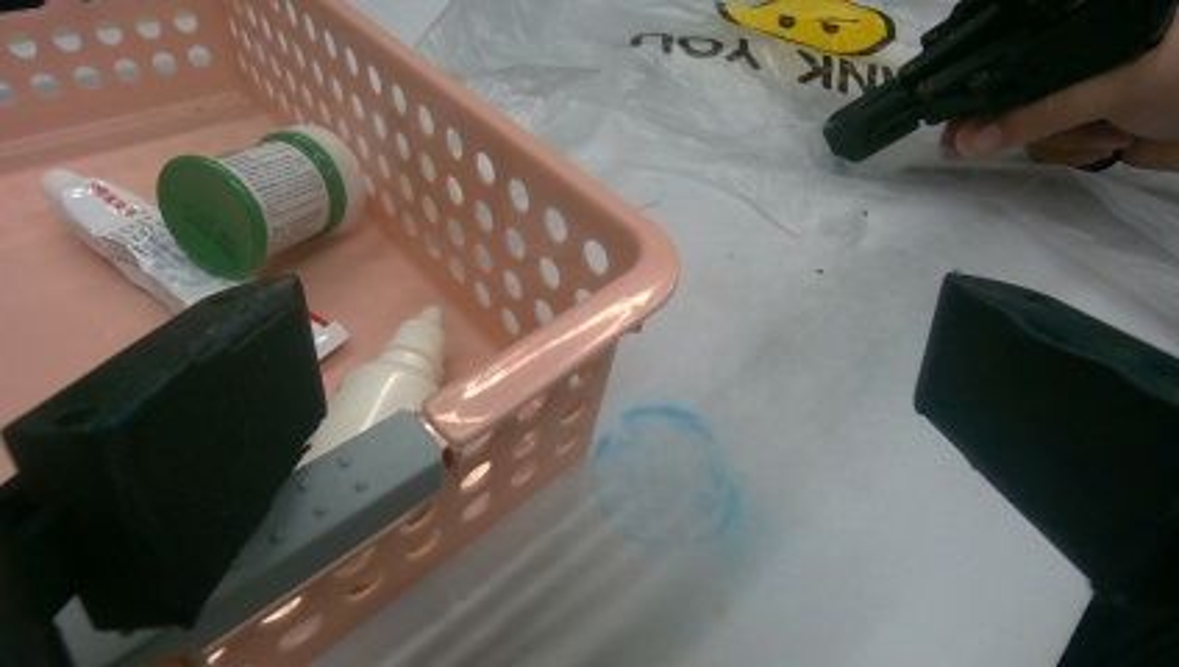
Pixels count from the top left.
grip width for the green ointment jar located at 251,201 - 3cm.
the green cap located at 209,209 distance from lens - 19cm.
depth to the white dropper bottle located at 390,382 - 16cm.
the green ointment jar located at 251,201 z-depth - 18cm.
